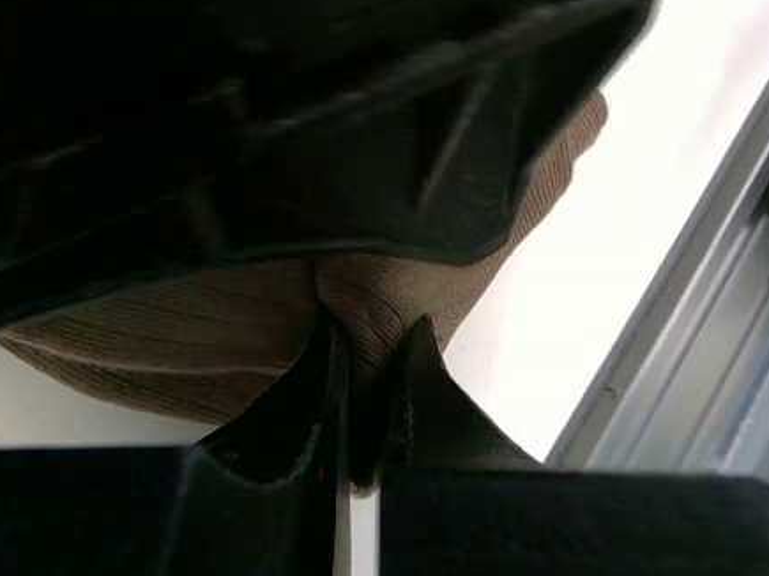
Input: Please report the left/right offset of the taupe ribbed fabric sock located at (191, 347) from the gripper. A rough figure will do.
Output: 3 centimeters left
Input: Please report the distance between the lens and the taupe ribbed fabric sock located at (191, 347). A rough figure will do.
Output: 13 centimeters
